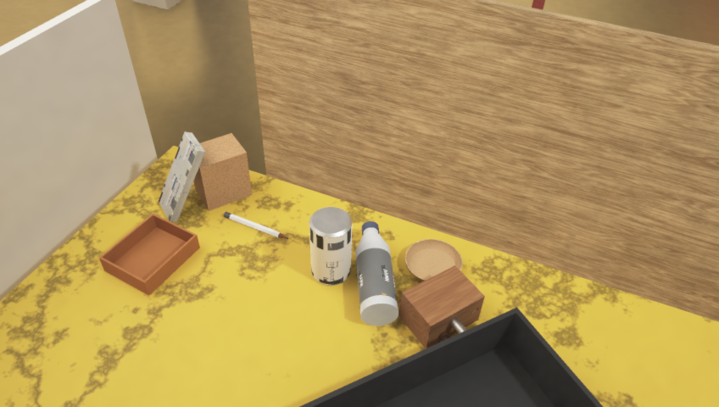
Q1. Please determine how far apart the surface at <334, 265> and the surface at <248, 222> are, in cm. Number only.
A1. 21.1

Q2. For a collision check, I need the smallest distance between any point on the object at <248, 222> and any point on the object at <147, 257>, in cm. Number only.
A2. 7.7

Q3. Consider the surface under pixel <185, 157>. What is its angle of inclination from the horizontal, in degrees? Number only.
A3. 60

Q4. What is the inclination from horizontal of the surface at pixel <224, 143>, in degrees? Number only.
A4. 0

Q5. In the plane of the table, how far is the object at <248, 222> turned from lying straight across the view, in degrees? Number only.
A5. 25

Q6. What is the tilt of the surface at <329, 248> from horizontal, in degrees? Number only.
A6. 90

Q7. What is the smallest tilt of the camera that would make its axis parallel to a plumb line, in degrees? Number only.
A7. 47

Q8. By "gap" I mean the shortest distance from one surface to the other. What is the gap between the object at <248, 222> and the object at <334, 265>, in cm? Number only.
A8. 7.0

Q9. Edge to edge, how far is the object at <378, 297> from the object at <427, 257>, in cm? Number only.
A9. 2.6

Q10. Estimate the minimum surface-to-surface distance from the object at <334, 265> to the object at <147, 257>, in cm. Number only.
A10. 20.0

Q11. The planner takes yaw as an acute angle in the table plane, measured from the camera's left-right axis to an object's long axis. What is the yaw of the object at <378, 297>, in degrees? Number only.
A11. 86

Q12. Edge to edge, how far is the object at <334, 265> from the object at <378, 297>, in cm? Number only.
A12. 0.8

